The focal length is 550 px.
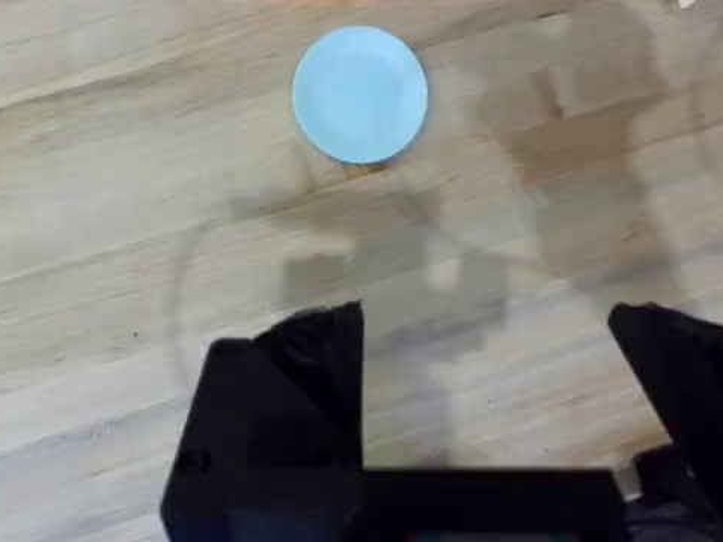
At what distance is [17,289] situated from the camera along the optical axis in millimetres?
462

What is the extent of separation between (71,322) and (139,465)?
0.137m

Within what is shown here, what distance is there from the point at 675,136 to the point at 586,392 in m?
0.246

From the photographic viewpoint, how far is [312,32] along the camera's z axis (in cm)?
47.0

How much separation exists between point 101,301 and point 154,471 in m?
0.155

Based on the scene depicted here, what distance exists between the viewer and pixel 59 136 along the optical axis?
0.459 meters

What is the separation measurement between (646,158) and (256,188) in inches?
13.77

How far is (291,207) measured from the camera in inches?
18.72

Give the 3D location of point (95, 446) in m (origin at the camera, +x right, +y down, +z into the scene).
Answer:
(-0.229, 0.152, 0.473)

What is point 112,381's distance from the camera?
0.471m

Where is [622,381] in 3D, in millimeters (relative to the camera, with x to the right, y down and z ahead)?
(241, 102, 504)

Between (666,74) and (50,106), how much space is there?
53.4 centimetres

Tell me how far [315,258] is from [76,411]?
0.800ft

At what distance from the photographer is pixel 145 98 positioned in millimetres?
463

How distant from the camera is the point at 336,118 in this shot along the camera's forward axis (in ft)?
1.540

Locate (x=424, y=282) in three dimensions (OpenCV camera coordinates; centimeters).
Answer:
(5.6, 1.0, 48.7)

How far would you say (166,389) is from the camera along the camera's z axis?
18.70 inches

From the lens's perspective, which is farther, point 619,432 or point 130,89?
point 619,432

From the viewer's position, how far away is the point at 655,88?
1.618 ft

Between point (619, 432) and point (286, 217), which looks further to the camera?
point (619, 432)
